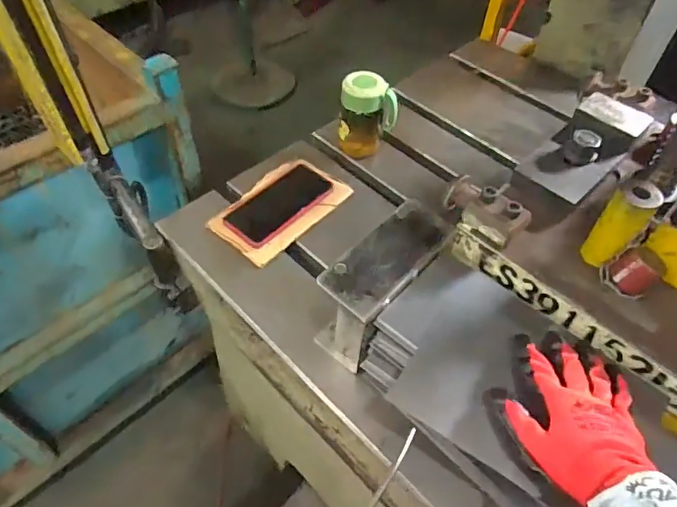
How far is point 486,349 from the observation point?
491mm

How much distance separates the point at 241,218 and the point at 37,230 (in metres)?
0.384

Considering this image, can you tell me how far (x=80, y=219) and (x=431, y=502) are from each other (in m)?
0.858

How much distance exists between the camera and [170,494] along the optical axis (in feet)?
4.930

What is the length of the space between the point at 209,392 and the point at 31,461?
0.478 m

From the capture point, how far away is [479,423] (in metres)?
0.450

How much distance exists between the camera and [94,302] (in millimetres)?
1160

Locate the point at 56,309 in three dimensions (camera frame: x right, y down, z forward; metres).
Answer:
(-0.609, 0.120, 1.104)

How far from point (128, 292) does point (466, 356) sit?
94.3 cm

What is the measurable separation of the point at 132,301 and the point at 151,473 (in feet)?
1.974

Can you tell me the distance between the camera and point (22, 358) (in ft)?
3.536

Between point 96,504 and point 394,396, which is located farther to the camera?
point 96,504

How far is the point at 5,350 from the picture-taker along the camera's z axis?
3.441 feet

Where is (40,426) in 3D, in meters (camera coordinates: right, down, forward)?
(-0.741, 0.432, 1.274)

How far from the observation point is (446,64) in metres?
1.060

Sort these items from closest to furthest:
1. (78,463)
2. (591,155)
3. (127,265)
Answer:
(591,155) → (127,265) → (78,463)

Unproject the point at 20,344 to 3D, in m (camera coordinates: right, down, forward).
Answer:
(-0.662, 0.189, 1.066)

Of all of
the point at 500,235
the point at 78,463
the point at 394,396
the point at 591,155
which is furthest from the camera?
the point at 78,463

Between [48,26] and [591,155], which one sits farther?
[591,155]

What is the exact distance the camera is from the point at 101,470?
1.466 meters

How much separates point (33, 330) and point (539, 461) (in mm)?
1056

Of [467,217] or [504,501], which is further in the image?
[467,217]

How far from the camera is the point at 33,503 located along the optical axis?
139.8cm
